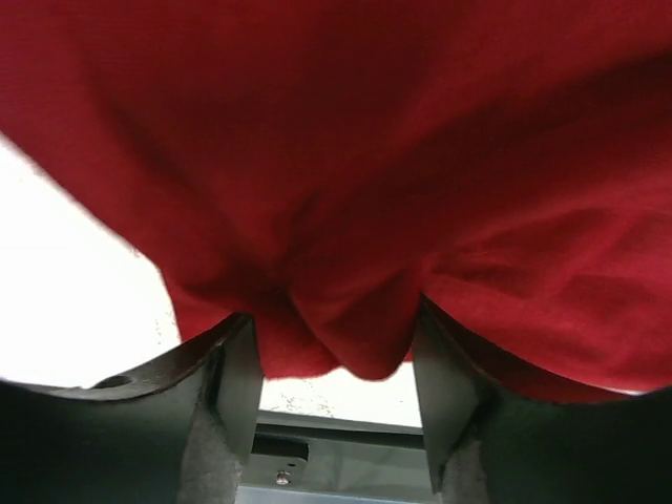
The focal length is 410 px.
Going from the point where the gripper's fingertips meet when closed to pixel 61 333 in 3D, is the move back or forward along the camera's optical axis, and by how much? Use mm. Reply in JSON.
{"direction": "forward", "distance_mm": 35}

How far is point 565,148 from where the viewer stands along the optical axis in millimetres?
102

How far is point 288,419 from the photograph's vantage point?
0.802 ft

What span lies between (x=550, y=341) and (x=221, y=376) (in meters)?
0.127

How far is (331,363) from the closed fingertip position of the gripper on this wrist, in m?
0.022

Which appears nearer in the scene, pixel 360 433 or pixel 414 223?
pixel 414 223

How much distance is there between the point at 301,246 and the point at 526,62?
7.6 centimetres

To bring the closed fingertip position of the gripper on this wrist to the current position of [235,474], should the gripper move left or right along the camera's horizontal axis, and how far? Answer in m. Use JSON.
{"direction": "left", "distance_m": 0.025}

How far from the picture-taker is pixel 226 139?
4.05 inches

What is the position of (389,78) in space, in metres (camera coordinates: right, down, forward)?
(0.011, -0.039, 0.092)

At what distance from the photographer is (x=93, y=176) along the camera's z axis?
0.350ft

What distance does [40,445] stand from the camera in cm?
4.2

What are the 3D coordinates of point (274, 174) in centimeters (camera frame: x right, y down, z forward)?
(-1.8, -2.1, 11.0)

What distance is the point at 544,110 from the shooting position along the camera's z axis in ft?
0.322

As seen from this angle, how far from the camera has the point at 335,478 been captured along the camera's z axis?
31.1cm

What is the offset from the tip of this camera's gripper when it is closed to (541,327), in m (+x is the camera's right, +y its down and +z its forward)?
(0.075, 0.009, 0.002)

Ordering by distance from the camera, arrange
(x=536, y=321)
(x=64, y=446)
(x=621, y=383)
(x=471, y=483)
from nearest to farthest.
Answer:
(x=64, y=446) < (x=471, y=483) < (x=536, y=321) < (x=621, y=383)

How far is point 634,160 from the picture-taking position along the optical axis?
9.9 centimetres

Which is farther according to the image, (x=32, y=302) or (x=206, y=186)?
(x=32, y=302)

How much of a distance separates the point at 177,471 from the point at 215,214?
0.070 metres

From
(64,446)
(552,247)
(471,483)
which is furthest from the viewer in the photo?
(552,247)

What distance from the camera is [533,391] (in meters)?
0.066

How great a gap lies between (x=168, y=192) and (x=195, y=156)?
14mm

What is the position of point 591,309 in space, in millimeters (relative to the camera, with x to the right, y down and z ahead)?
(89, 20, 145)

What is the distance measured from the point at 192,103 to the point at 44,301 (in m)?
0.125

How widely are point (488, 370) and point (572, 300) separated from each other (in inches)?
3.17

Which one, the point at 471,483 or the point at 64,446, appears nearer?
the point at 64,446
